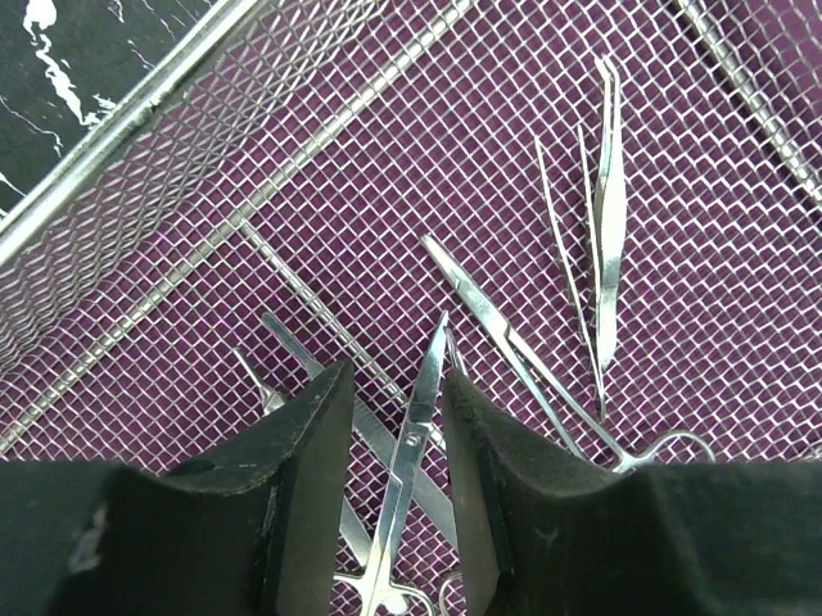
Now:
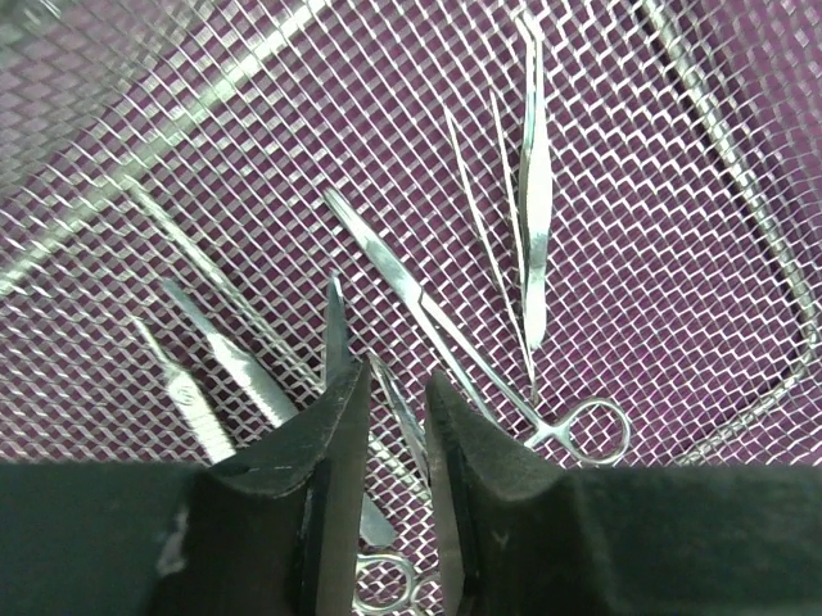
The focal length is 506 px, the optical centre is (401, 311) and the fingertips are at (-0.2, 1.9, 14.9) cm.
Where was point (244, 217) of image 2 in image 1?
[343, 251]
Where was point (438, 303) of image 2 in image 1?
[518, 326]
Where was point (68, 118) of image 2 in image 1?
[192, 170]
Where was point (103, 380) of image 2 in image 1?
[218, 400]
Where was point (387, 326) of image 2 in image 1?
[470, 347]
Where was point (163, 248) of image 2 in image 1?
[271, 280]
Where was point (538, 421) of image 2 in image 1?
[621, 451]
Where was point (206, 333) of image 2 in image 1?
[301, 357]
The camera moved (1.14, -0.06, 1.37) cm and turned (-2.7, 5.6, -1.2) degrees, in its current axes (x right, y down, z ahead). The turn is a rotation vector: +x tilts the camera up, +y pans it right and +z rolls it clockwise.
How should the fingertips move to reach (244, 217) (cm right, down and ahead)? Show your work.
Same point in image 1: (343, 251)
Lens distortion: small
With the camera's turn undone = (343, 251) rotated by (2.7, -5.6, 1.2) degrees = (293, 224)
Disparity in x = 293 - 244 = 49 px
Pixels from centre = 293 - 401 = -108 px
Depth = (focal length · move right - pixels from centre · move ahead) / disparity = (506 · 1.14 - (-108) · 1.37) / 49 = (576.84 - (-147.96)) / 49 = 724.8 / 49 = 14.8 cm
Right of the camera = (x - centre x) · depth / focal length = (244 - 401) · 14.8 / 506 = -4.6 cm
Down from the camera = (y - centre y) · depth / focal length = (217 - 311) · 14.8 / 506 = -2.7 cm
From the fingertips = (right, down, depth) - fingertips = (-4.6, -2.7, 14.8) - (-0.2, 1.9, 14.9) = (-4.4, -4.6, -0.1) cm
If I closed now, would that point be between the fingertips? no
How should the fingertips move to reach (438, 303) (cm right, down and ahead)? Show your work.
Same point in image 1: (518, 326)
Lens distortion: small
With the camera's turn undone = (518, 326) rotated by (2.7, -5.6, 1.2) degrees = (467, 304)
Disparity in x = 467 - 438 = 29 px
Pixels from centre = 467 - 401 = 66 px
Depth = (focal length · move right - pixels from centre · move ahead) / disparity = (506 · 1.14 - 66 · 1.37) / 29 = (576.84 - 90.42) / 29 = 486.42 / 29 = 16.8 cm
Right of the camera = (x - centre x) · depth / focal length = (438 - 401) · 16.8 / 506 = 1.2 cm
Down from the camera = (y - centre y) · depth / focal length = (303 - 311) · 16.8 / 506 = -0.3 cm
From the fingertips = (right, down, depth) - fingertips = (1.2, -0.3, 16.8) - (-0.2, 1.9, 14.9) = (1.4, -2.2, 1.9) cm
If I closed now, would that point be between the fingertips? no
